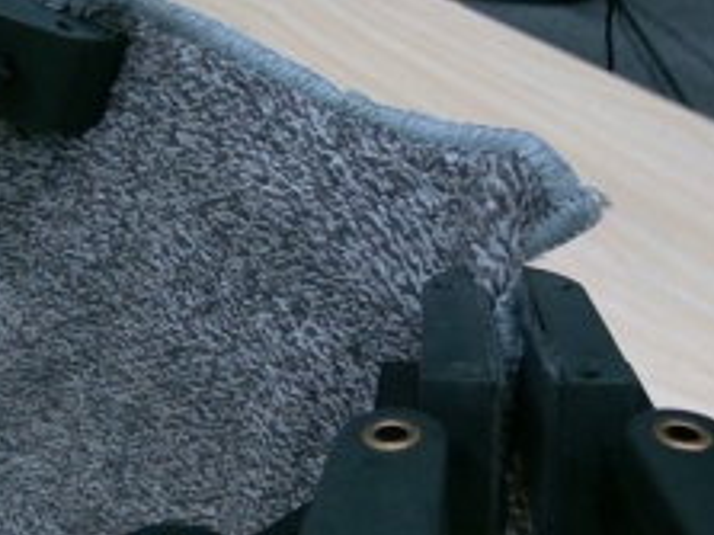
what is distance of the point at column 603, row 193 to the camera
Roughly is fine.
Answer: That's 31 centimetres.
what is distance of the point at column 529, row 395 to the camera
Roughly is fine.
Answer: That's 8 centimetres.
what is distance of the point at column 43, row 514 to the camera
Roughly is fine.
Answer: That's 14 centimetres.
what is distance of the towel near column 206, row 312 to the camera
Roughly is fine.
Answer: That's 12 centimetres.
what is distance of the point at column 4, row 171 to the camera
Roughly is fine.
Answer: That's 14 centimetres.
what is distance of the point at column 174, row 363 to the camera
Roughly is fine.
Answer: That's 12 centimetres.
